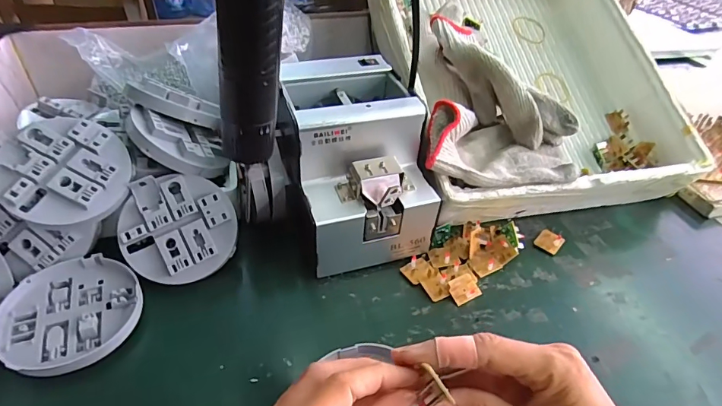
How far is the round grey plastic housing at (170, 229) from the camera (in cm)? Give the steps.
Edges: (116, 229), (238, 229)
Physical span ≈ 11.4 cm
Span in the image = 238 − 116 = 122 px
Focal length ≈ 430 px
Distance = focal length × physical span / span in the image = 430 × 11.4 / 122 = 40.2 cm
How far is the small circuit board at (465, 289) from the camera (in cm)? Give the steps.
Edges: (450, 294), (477, 279)
Physical span ≈ 3.1 cm
Span in the image = √((477 − 450)² + (294 − 279)²) = 31 px
Distance = focal length × physical span / span in the image = 430 × 3.1 / 31 = 43.0 cm
